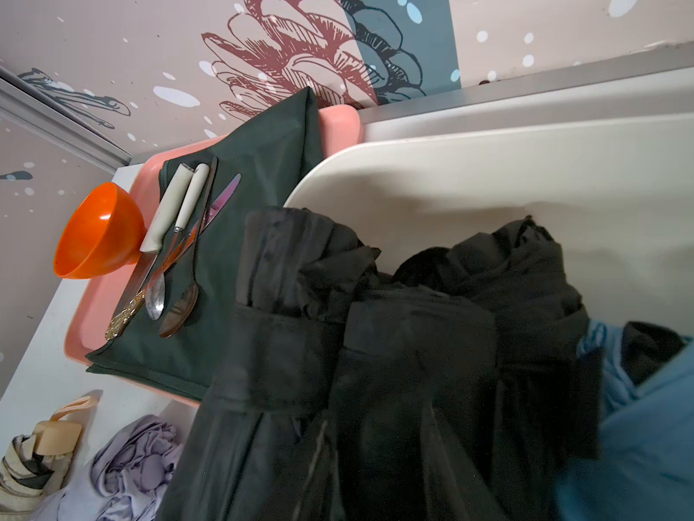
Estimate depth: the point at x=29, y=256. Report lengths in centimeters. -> Estimated at 53.0cm.
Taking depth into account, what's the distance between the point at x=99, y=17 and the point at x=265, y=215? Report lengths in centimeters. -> I'd say 39.0cm.
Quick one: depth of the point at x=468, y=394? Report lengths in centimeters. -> The point at x=468, y=394 sits about 9.3cm away.
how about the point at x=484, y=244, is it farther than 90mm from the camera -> yes
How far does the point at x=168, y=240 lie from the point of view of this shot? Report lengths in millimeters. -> About 372mm.
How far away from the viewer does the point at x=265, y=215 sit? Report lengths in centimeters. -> 12.3cm, roughly.
